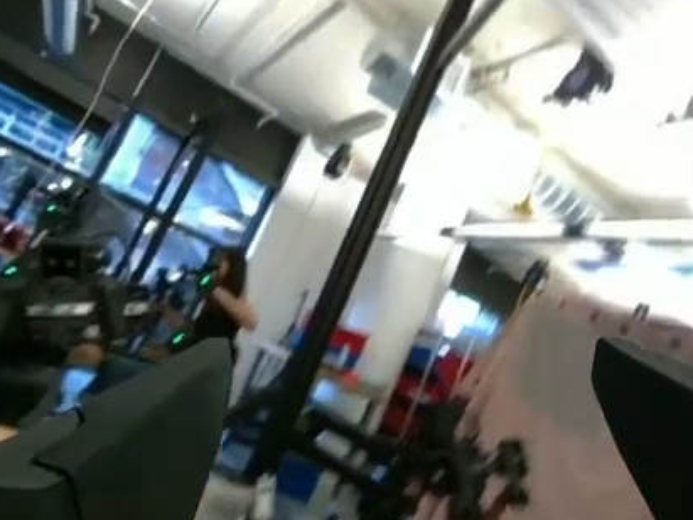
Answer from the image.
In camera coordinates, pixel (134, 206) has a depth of 4.05 m.
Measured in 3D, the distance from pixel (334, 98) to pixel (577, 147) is 1.79 m.
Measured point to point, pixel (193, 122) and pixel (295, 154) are 0.85 m apart.
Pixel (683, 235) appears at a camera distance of 3.27 m.
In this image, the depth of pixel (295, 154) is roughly 4.61 m.
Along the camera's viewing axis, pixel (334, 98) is 4.13 m out.
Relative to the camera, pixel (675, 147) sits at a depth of 2.86 m.
